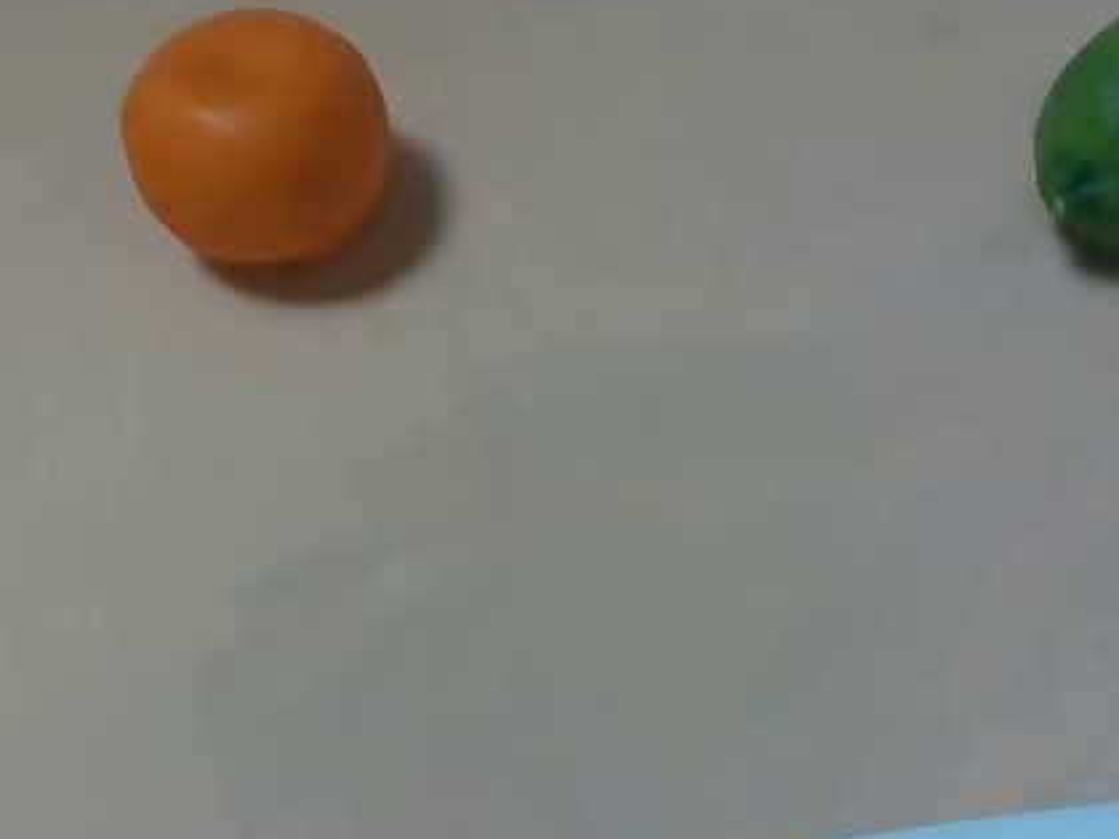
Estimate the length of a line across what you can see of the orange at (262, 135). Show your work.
Physical span ≈ 6.5 cm
Edges: (123, 135), (390, 135)
Span in pixels = 390 − 123 = 267 px
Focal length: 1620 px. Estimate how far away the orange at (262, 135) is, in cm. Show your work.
Distance from the camera = focal length × physical span ÷ span in pixels = 1620 × 6.5 ÷ 267 = 39.4 cm
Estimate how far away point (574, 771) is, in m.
0.327
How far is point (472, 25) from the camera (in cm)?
49.6
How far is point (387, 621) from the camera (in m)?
0.357
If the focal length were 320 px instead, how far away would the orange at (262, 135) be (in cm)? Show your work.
Distance from the camera = focal length × physical span ÷ span in pixels = 320 × 6.5 ÷ 267 = 7.8 cm
